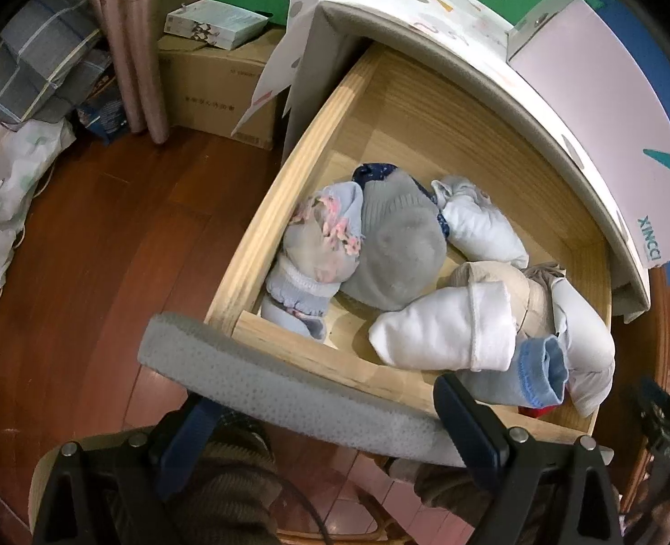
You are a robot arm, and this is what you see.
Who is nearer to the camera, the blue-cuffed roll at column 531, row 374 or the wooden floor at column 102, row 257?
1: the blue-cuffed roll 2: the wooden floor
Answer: 1
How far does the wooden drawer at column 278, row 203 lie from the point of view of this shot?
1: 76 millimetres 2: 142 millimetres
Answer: 2
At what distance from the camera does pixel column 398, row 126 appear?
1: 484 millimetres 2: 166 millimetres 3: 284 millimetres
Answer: 3
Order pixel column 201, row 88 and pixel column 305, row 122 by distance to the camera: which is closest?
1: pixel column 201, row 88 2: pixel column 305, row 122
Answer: 2
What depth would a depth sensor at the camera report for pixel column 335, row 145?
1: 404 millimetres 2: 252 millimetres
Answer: 2
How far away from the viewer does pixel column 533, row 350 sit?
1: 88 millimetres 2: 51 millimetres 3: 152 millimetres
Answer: 3
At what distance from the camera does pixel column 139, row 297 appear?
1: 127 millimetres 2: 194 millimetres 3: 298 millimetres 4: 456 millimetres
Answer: 4
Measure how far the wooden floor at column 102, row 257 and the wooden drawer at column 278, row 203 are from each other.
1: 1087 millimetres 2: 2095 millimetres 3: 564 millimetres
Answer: 3
